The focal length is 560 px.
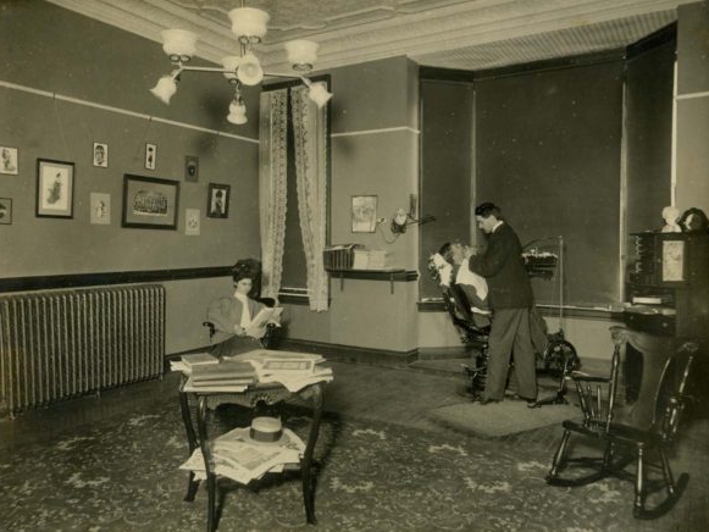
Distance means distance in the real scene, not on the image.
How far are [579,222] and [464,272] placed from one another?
207 cm

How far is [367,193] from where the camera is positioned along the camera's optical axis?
700 centimetres

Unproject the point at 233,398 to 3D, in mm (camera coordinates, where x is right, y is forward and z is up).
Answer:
(-657, 3026, -720)

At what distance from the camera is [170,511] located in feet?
10.2

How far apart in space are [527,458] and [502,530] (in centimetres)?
107

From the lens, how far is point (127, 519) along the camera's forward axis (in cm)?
302

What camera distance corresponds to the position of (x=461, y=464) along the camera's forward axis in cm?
380

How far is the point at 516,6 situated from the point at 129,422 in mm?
5604

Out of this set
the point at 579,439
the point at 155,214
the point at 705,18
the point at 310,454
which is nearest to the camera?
the point at 310,454

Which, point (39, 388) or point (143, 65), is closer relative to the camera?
point (39, 388)

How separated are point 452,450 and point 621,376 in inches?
114

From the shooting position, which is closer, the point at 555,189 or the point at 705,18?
the point at 705,18

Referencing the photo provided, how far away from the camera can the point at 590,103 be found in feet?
22.1

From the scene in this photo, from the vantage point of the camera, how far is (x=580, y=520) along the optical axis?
3.06m

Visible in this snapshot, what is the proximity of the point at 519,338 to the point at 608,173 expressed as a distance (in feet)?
8.80

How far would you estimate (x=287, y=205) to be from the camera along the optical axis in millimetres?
7608

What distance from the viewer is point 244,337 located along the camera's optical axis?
4.70 m

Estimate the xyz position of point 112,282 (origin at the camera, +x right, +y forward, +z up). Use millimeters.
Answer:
(-2496, 5744, -170)

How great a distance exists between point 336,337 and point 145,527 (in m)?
4.44

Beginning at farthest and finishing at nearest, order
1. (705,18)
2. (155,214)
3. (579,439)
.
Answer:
(155,214) → (705,18) → (579,439)

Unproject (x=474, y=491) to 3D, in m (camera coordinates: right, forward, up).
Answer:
(0.73, 3.40, -1.37)

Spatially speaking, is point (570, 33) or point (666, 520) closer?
point (666, 520)

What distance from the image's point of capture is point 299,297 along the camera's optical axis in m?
7.55
